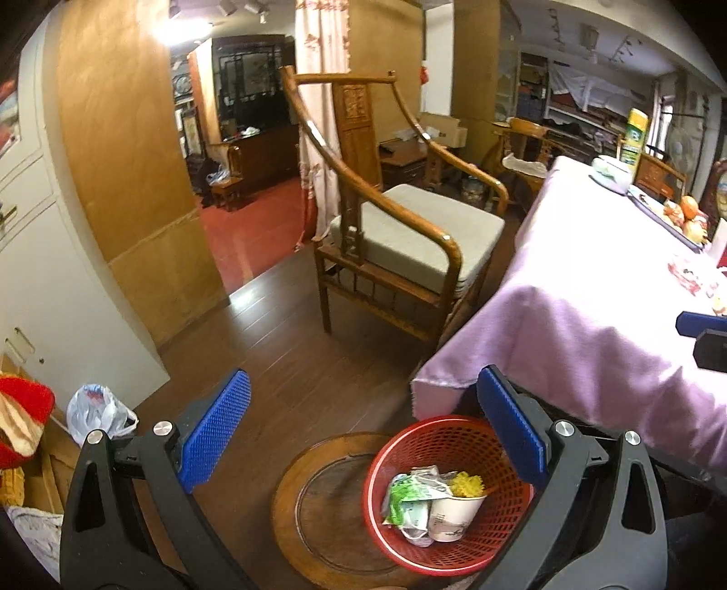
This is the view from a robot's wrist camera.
- Tell me if pixel (447, 292) is farther away than the basket at (459, 431). Reply YES or NO.
= YES
- What is the Euclidean distance between the basket at (459, 431) and pixel (232, 420) in millimeters? Number only.
= 315
- Please report the distance between the lens and pixel (440, 508). Answer in millimeters. Number only.
= 278
- Find how much deeper pixel (430, 119) is than the low round wooden stand at (318, 504) in this image. Answer in millimeters. Number only.
= 1720
- So how far is the low round wooden stand at (318, 504) from pixel (218, 190) in millimeters? Number only.
= 3058
- Can you tell if pixel (218, 190) is more than 5000 mm away from the camera? Reply YES or NO.
= NO
- What's farther from the viewpoint: pixel (232, 420) or pixel (430, 482)?
= pixel (430, 482)
- Straight-line distance, pixel (430, 119) to pixel (440, 508) in millimeters? Number only.
= 2605
